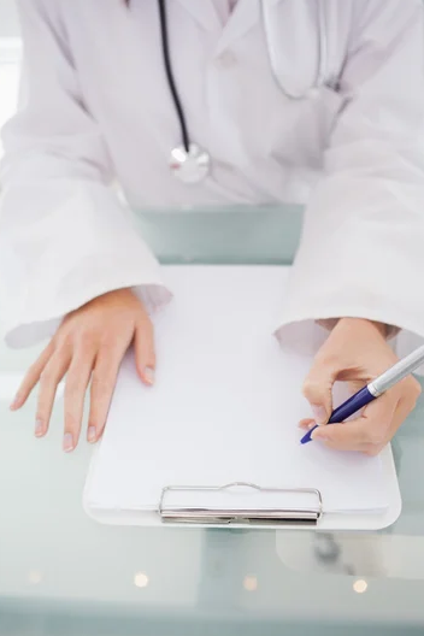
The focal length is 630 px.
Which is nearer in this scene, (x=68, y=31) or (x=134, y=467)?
(x=134, y=467)

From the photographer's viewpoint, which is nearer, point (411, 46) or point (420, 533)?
point (420, 533)

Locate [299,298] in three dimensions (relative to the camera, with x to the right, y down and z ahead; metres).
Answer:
(0.09, -0.02, 0.65)

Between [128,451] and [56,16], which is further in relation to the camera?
[56,16]

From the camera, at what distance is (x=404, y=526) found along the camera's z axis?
487mm

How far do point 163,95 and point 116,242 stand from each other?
227 mm

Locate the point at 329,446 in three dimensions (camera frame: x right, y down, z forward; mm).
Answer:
(95, 104, 506)

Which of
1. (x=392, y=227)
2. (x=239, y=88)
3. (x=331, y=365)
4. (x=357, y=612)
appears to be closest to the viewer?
(x=357, y=612)

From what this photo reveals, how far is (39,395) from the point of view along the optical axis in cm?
59

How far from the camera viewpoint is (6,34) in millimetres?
1269

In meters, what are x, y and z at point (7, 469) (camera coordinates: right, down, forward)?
(-0.18, 0.13, 0.55)

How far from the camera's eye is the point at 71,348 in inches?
24.6

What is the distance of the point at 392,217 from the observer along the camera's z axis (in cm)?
69

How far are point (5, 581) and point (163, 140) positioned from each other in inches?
22.9

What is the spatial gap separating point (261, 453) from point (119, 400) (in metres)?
0.14

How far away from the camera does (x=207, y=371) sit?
59cm

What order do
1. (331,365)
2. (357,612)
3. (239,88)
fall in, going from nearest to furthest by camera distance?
(357,612) → (331,365) → (239,88)

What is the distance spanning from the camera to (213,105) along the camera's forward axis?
0.80m

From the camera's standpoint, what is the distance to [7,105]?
4.56 ft

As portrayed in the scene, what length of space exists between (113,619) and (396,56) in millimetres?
677

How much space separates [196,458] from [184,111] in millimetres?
496

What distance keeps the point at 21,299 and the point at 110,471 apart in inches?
10.3

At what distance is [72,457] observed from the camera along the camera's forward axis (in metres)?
0.55
